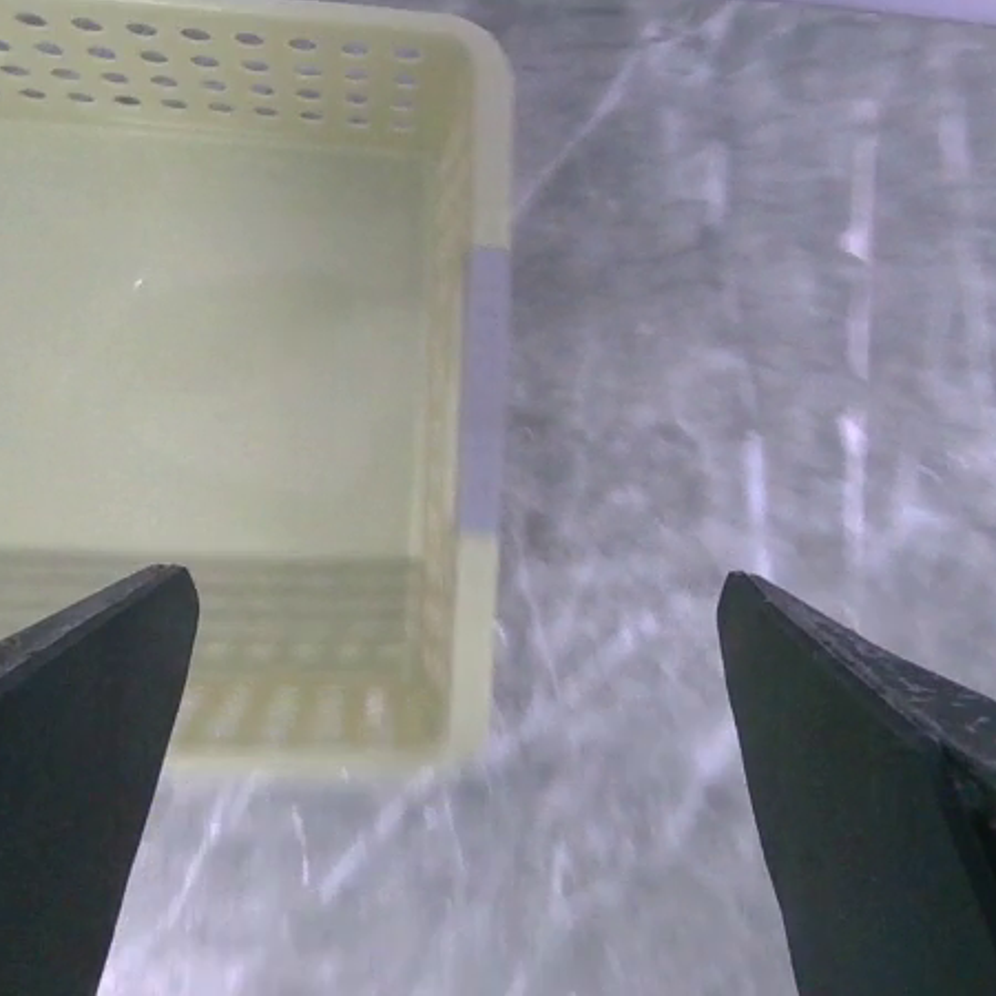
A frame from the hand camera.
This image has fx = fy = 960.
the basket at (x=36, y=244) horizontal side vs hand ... left
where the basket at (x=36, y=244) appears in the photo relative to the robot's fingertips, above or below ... above
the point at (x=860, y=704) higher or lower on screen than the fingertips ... lower
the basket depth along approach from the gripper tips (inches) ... 7.1
